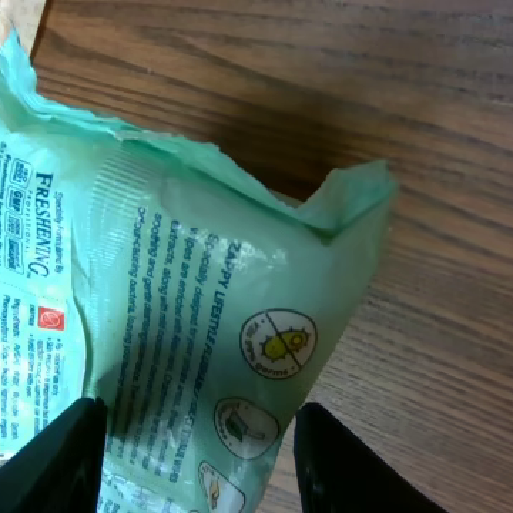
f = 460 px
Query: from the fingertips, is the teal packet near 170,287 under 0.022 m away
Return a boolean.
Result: False
